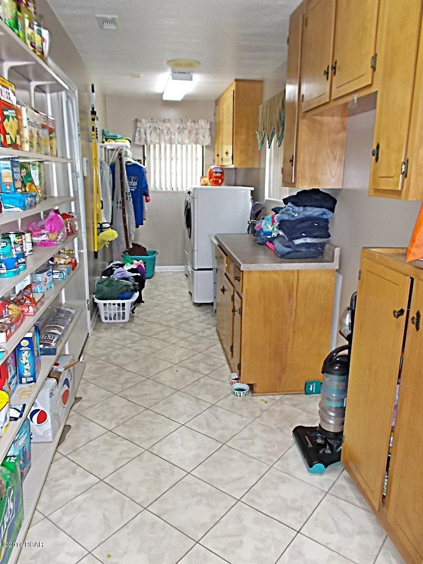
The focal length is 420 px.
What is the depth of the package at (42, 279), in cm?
215.9
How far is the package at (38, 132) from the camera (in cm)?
217.5
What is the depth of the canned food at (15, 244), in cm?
178.1
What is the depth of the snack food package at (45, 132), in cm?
226.4
